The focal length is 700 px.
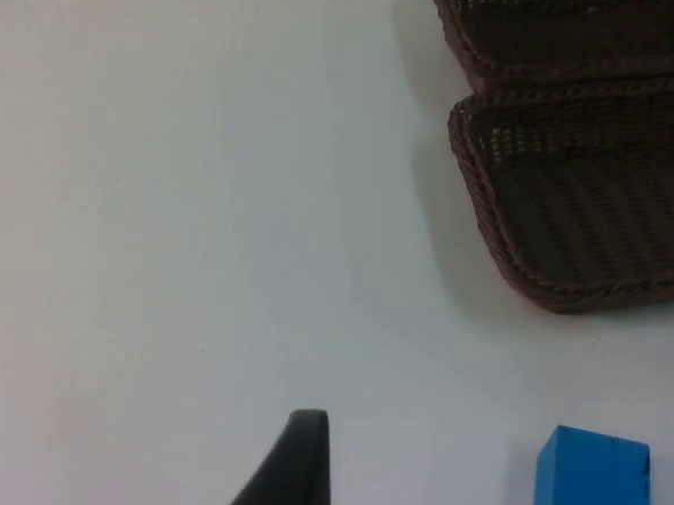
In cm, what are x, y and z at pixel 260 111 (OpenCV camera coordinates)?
(-6.6, -12.3, 61.3)

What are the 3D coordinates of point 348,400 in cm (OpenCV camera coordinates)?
(0.7, 9.4, 44.2)

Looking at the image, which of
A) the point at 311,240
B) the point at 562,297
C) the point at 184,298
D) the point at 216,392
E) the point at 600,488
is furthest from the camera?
the point at 311,240

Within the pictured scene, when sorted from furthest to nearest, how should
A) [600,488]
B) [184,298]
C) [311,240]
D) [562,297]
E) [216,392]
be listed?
[311,240], [184,298], [216,392], [562,297], [600,488]

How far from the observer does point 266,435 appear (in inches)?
16.86

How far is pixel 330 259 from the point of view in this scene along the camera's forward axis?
0.512 metres

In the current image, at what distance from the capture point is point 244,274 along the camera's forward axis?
504 mm

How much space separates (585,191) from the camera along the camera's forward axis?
535 mm

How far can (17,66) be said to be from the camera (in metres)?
0.649

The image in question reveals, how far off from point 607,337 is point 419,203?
16.9 centimetres

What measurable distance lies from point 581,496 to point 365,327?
174mm

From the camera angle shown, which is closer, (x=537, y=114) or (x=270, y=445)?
(x=270, y=445)

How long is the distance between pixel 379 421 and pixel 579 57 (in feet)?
1.279

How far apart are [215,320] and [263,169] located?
14.6 centimetres

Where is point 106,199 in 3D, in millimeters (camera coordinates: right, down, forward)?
(-177, -41, 548)

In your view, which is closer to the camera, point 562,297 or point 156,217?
point 562,297

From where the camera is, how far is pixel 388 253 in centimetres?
51.5

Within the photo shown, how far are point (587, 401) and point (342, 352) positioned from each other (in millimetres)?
158

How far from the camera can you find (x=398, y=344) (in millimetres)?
467

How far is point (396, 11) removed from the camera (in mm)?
704

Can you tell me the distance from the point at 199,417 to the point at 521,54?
1.387 ft

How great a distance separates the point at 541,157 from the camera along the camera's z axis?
551 millimetres

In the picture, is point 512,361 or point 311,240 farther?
point 311,240
